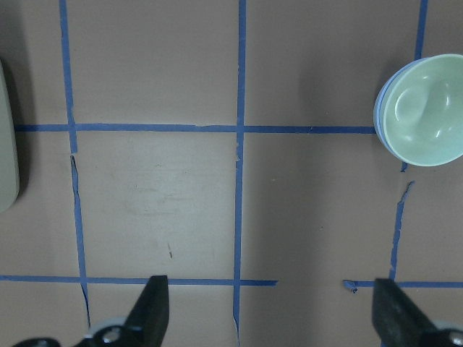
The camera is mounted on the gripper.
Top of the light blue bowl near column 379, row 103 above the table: 0.05 metres
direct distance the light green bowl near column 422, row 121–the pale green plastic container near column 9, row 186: 0.60 metres
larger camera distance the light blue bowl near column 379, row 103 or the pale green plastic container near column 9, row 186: the pale green plastic container
